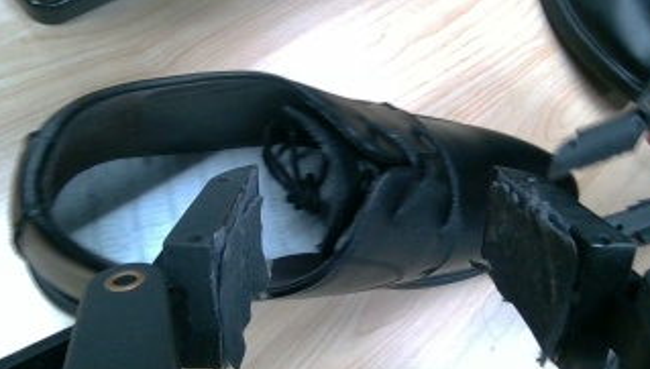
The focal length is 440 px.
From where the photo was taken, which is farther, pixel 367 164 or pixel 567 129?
pixel 567 129

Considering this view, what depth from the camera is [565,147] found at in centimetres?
15.8

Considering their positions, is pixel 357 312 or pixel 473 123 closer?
pixel 357 312

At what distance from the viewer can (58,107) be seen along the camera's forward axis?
21.9 cm

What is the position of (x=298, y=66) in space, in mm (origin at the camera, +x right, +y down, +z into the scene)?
(-16, -72, 272)

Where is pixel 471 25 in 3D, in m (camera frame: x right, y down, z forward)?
(0.111, -0.120, 0.333)

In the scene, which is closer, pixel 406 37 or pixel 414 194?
pixel 414 194

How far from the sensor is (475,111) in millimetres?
308

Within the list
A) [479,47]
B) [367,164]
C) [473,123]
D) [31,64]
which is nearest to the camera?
[367,164]

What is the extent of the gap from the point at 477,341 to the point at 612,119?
14.9 cm

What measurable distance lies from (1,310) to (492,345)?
0.814ft

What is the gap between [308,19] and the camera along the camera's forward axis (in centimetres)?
28.6

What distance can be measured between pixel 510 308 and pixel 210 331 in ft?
0.781

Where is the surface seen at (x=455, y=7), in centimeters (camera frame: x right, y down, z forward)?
(9.9, -13.4, 33.4)

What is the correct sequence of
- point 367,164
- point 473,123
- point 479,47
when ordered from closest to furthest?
point 367,164
point 473,123
point 479,47

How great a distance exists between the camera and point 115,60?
0.775 ft

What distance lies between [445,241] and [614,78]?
10.30 inches

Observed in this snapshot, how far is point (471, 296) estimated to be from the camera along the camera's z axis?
0.260 meters

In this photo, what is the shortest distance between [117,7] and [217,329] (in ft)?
0.762

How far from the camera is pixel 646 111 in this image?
153 mm

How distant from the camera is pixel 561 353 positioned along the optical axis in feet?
0.254

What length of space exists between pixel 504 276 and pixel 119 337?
0.257ft

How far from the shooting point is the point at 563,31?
354 mm
